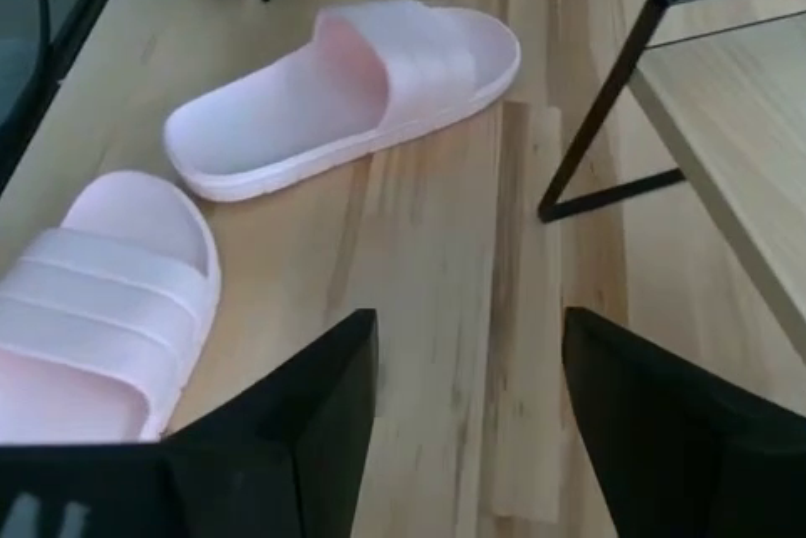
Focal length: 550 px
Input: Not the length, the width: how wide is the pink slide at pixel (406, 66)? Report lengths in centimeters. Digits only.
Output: 9.6
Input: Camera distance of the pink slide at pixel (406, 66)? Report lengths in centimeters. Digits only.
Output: 33.7
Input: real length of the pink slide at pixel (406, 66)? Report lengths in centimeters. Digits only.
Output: 25.0
